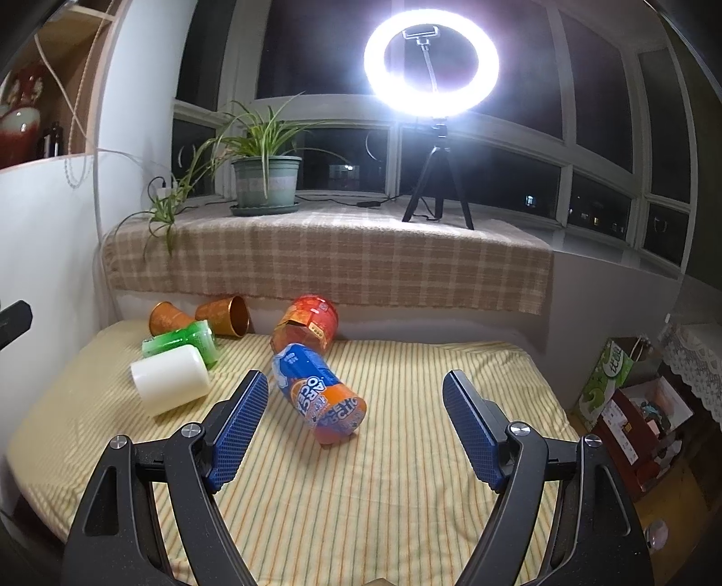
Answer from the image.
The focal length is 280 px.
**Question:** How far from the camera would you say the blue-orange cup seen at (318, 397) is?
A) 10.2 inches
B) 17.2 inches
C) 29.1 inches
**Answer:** A) 10.2 inches

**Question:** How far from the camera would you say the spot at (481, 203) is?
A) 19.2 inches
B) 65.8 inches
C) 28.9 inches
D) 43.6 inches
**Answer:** D) 43.6 inches

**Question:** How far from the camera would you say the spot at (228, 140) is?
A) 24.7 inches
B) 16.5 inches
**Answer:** B) 16.5 inches

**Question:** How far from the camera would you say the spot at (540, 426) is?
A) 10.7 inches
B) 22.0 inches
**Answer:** A) 10.7 inches

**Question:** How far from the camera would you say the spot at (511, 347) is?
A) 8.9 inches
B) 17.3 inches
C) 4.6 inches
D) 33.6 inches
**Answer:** B) 17.3 inches

